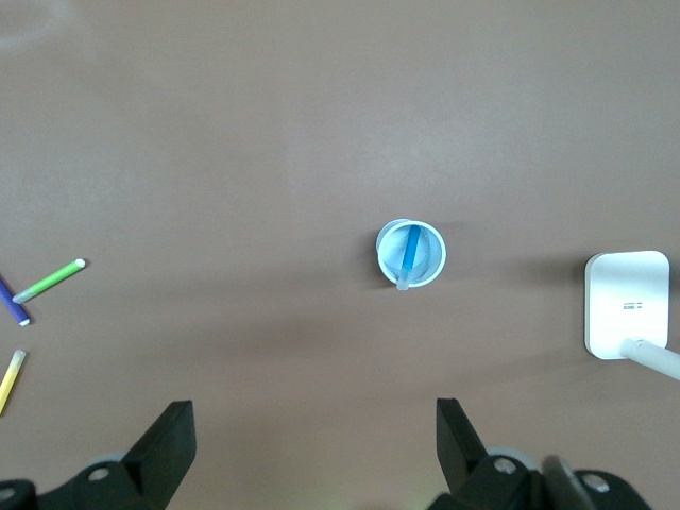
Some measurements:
Question: Along the viewing direction, how far away is the blue cup at (429, 261)? No need to be exact.
Answer: 593 millimetres

Question: Estimate, in the real 3D scene, the distance from the blue cup at (429, 261) to the spot at pixel (354, 27). No need to be exact.
Answer: 363 millimetres

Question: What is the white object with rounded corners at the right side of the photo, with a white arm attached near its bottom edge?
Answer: A white rectangular device

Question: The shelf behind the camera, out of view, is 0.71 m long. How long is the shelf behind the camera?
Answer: The shelf behind the camera is 0.71 m long.

Question: Compare the spot at pixel (354, 27) with the spot at pixel (132, 425): which one is closer to the camera?
Answer: The spot at pixel (354, 27)

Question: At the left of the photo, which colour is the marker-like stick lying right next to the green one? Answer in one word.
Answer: Blue

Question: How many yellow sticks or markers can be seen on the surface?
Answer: There is one yellow stick or marker.

